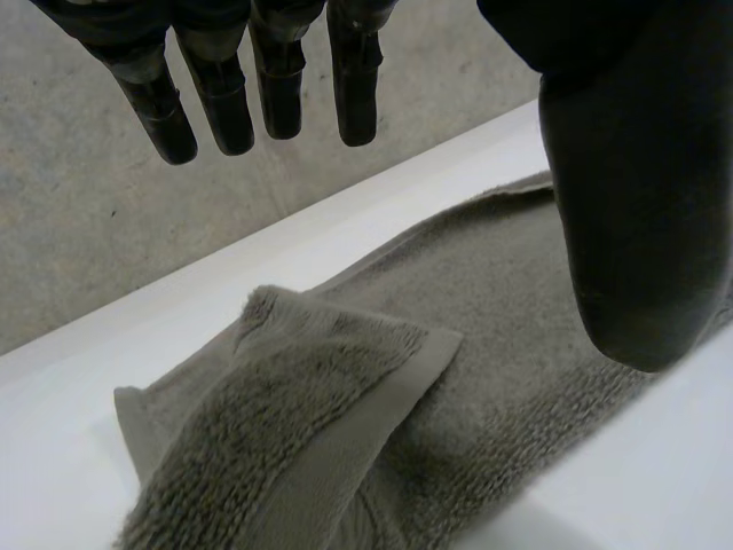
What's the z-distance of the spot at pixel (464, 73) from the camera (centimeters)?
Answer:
About 81.0 centimeters.
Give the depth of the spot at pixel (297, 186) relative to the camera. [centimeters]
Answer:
About 68.5 centimeters.
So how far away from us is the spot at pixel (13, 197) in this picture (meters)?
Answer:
About 0.510 meters.
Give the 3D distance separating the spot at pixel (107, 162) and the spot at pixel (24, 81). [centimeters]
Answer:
About 11.0 centimeters.
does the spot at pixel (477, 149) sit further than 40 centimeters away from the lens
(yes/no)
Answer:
Yes.
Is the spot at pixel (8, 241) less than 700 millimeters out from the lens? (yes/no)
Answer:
Yes.
